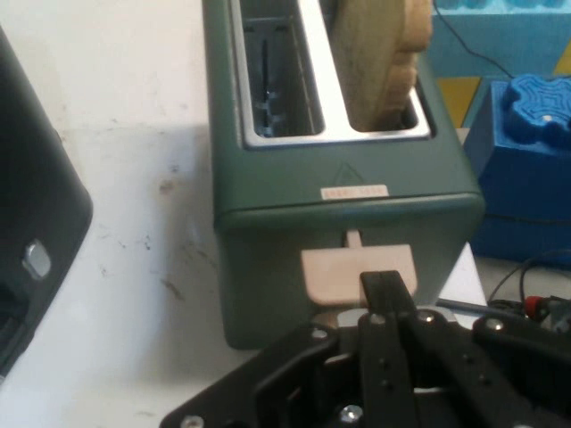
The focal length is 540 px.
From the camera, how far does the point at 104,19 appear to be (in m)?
0.554

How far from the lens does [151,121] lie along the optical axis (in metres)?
0.476

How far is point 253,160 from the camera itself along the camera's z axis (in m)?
0.254

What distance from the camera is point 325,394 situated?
132 millimetres

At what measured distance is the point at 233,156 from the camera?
256mm

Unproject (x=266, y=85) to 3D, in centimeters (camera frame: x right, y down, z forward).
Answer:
(-1.5, -9.6, 40.2)

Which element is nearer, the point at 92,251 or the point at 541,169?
the point at 92,251

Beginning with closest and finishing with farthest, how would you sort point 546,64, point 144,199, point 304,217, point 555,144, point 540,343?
point 540,343 < point 304,217 < point 144,199 < point 555,144 < point 546,64

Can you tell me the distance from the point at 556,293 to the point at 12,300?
0.979m

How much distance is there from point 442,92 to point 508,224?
0.327 meters

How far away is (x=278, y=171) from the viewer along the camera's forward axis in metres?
0.251

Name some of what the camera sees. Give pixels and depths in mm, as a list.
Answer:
- bread (379, 62): 284 mm
- lever (343, 271): 239 mm

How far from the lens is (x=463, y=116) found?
1179 mm

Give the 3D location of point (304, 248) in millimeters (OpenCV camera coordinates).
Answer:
(9, 17, 256)

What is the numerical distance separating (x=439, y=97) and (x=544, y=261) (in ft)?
2.867

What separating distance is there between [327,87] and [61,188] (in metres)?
0.194

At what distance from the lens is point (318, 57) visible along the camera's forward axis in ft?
0.986

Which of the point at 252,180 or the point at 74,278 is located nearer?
the point at 252,180
